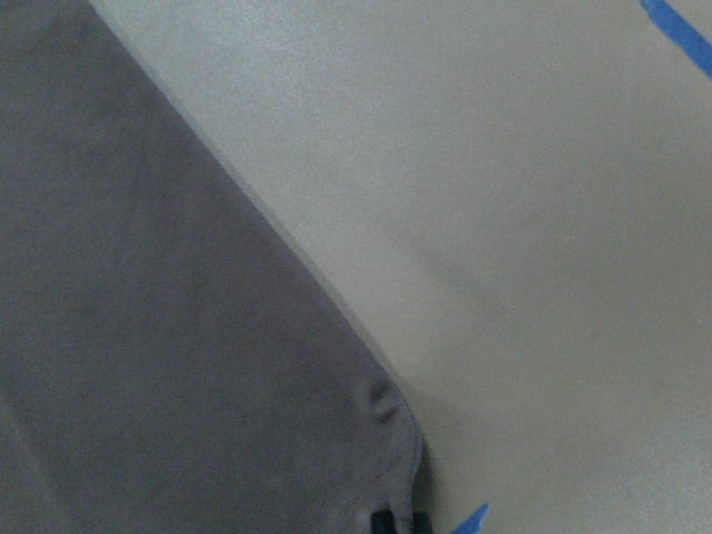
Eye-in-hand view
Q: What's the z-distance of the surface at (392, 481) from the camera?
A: 18.3 centimetres
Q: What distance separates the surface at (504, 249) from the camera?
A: 19.8 centimetres
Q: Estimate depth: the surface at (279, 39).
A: 21.9 centimetres
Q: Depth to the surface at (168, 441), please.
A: 19.6 centimetres
